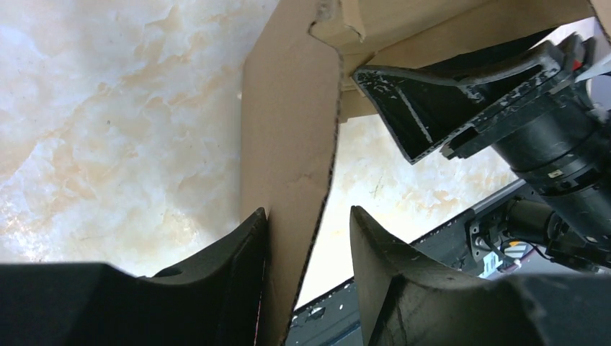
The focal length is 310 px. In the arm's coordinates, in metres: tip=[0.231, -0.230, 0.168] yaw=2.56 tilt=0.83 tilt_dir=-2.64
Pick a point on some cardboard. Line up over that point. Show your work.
Cardboard: pixel (400, 32)
Going straight down, the gripper lands at: (234, 170)
Offset right in the image ≈ 0.077 m
Offset up in the image ≈ 0.099 m
Image right, in the arm's axes = (cos(yaw), sin(yaw)) = (cos(2.56), sin(2.56)) = (-0.836, 0.549)
Image up, in the arm's axes = (-sin(yaw), cos(yaw)) = (-0.549, -0.836)
Move = offset right × image right + offset up × image up = 0.077 × (-0.836, 0.549) + 0.099 × (-0.549, -0.836) = (-0.119, -0.040) m
Target = tip + move = (0.231, -0.230) + (-0.119, -0.040) = (0.112, -0.270) m
Length of the move = √((-0.119)² + (-0.040)²) = 0.126 m
Lined up to begin with (within 0.02 m)? 0.126 ≥ 0.02, so no
